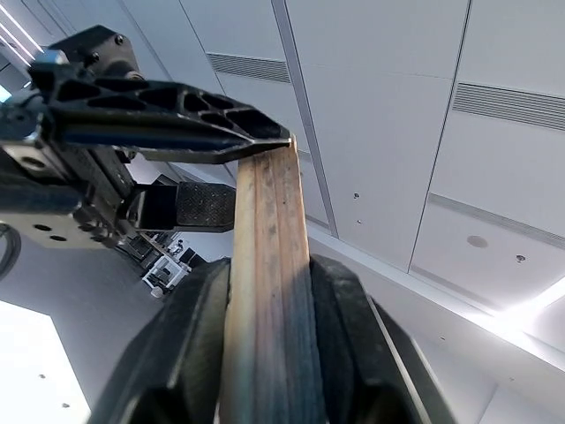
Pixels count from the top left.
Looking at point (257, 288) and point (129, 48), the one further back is point (129, 48).
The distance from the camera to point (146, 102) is 10.0 cm.
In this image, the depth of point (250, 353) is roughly 7.5 cm.
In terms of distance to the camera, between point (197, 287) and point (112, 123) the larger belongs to point (112, 123).
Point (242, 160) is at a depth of 11.3 cm.
